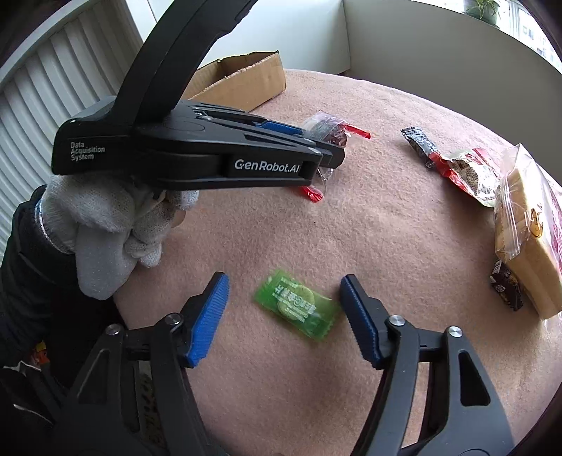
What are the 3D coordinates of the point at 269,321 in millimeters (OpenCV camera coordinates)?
(-8, 59, 119)

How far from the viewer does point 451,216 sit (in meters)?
0.130

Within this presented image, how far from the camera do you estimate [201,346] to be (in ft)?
0.232

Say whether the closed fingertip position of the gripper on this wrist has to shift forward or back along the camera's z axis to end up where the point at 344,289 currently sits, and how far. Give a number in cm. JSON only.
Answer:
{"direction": "back", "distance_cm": 2.0}

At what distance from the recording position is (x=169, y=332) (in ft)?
0.214

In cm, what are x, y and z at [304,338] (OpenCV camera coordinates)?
(1.3, 6.6, 10.9)

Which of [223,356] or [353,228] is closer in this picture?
[223,356]

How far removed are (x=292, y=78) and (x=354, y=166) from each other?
0.266 meters

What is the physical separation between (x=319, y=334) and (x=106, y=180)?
13.2 centimetres

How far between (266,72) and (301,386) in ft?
1.098

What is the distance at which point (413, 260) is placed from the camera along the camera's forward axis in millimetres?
120

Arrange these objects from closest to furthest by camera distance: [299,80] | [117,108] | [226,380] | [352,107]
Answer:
1. [117,108]
2. [226,380]
3. [352,107]
4. [299,80]

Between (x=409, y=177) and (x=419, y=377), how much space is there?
0.153 metres

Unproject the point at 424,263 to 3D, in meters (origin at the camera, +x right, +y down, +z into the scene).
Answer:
(0.092, 0.027, 0.117)

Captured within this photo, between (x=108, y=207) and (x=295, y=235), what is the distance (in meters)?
0.116

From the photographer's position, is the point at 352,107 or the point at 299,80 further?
the point at 299,80

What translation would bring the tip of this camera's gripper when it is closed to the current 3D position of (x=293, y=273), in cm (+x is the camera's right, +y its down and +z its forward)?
(0.6, -0.4, 0.4)

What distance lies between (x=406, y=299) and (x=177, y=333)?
121mm

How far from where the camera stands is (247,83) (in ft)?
0.776

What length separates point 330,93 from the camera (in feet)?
0.877

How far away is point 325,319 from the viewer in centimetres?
11.2

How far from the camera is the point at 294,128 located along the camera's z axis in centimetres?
17.1

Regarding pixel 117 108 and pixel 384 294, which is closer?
pixel 117 108

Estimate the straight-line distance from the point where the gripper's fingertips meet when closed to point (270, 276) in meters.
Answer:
0.010

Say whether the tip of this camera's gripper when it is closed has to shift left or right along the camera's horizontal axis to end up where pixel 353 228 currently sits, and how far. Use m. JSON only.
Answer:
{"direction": "right", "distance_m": 0.048}

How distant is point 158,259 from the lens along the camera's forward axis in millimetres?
126

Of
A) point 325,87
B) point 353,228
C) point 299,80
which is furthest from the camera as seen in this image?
point 299,80
